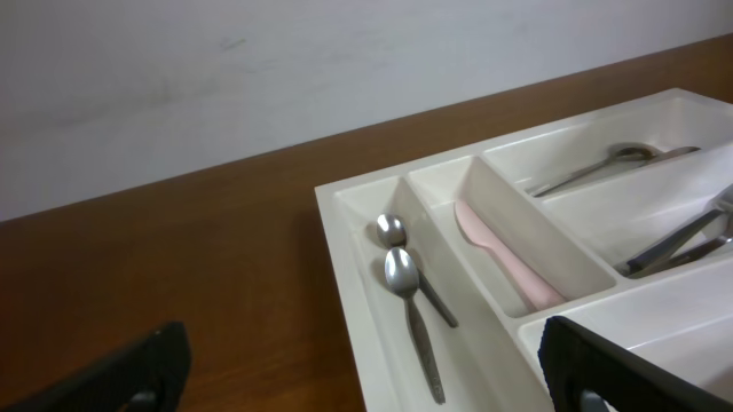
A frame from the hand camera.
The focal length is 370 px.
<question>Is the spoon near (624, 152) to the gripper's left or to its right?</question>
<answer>Looks like right.</answer>
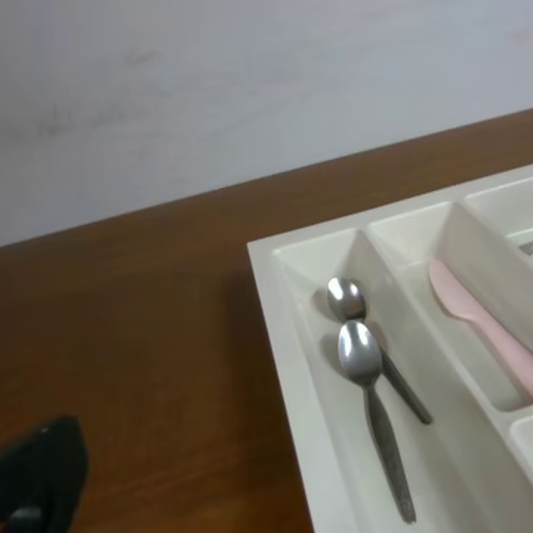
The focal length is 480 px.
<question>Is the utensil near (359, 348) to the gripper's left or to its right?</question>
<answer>Looks like right.</answer>
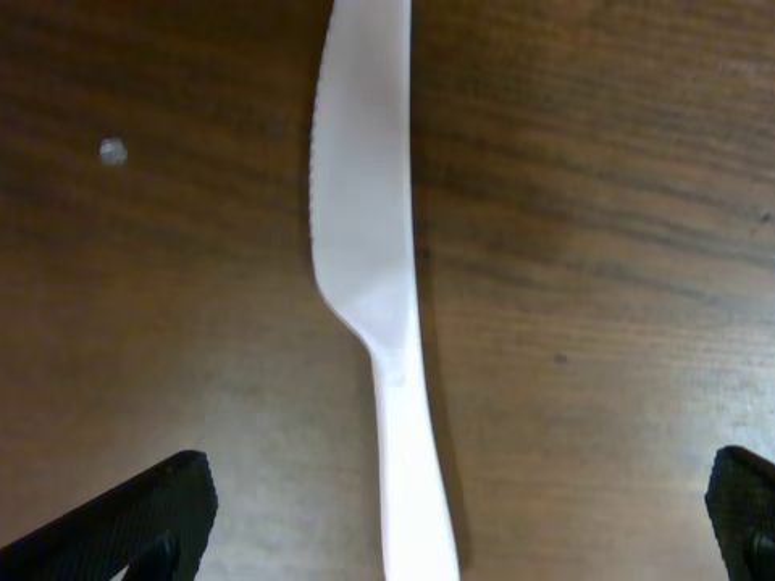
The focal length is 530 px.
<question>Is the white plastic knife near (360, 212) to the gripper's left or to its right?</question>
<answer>Looks like left.</answer>
